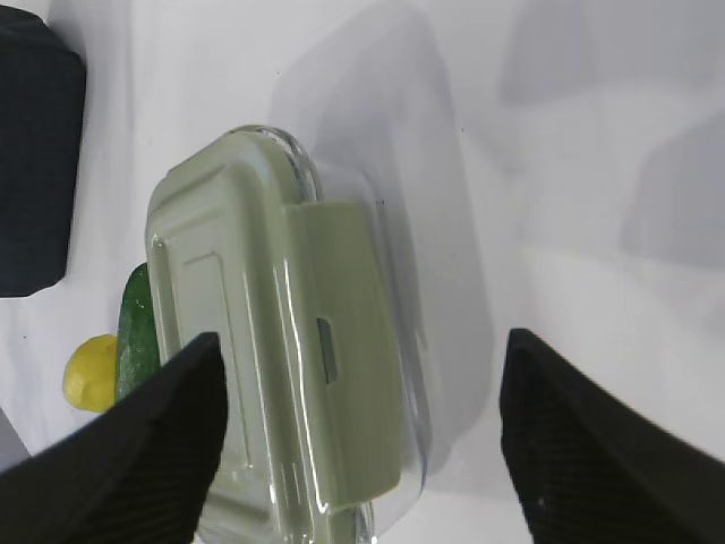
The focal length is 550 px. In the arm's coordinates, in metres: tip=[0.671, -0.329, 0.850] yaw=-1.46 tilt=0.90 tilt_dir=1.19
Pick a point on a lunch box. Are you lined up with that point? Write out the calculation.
Lunch box: pixel (284, 340)
Going straight down, the gripper lands at: (524, 327)
Offset right in the image ≈ -0.054 m
Offset up in the image ≈ -0.005 m
Image right, in the arm's axes = (cos(yaw), sin(yaw)) = (cos(-1.46), sin(-1.46)) = (0.111, -0.994)
Image up, in the arm's axes = (-sin(yaw), cos(yaw)) = (0.994, 0.111)
Move = offset right · image right + offset up · image up = -0.054 · (0.111, -0.994) + (-0.005) · (0.994, 0.111) = (-0.011, 0.053) m
New position = tip + move = (0.671, -0.329) + (-0.011, 0.053) = (0.660, -0.276) m
Length of the move = √((-0.011)² + 0.053²) = 0.054 m
Lined up (within 0.02 m)? 0.054 ≥ 0.02, so no
